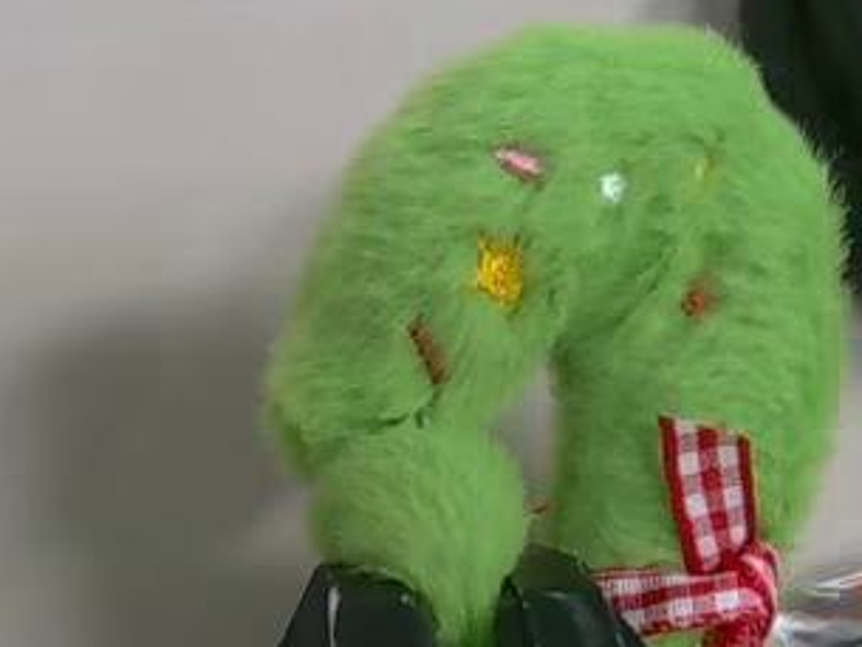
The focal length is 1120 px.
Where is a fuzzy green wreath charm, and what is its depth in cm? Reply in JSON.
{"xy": [589, 204], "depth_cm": 9.6}
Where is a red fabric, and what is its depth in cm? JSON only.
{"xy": [722, 594], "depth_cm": 10.2}
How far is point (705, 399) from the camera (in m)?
0.10
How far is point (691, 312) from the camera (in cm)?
10.3
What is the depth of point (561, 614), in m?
0.08
